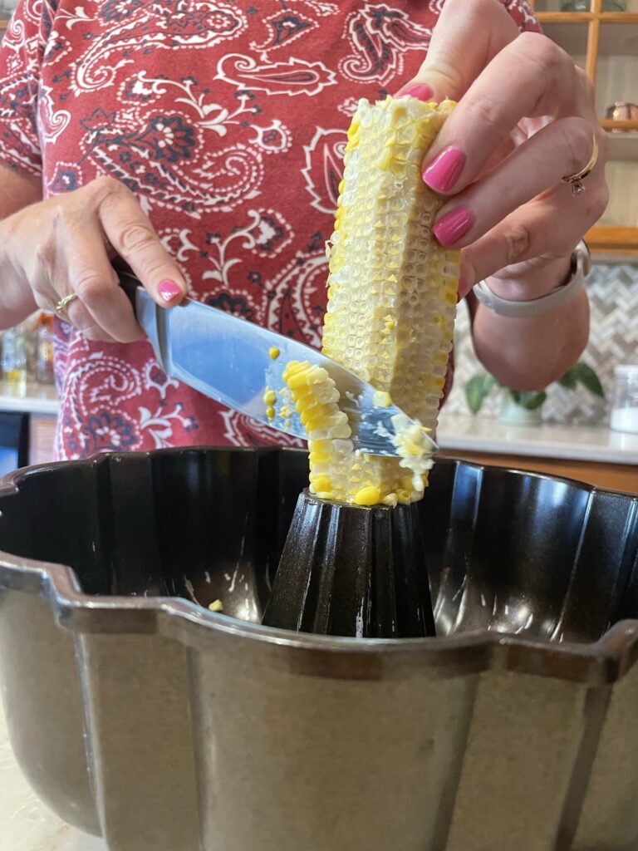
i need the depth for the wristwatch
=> approx. 53.9 cm
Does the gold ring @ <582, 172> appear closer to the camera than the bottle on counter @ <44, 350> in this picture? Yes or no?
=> yes
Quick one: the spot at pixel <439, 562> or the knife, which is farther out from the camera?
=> the spot at pixel <439, 562>
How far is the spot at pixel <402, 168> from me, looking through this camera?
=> approx. 36.4 cm
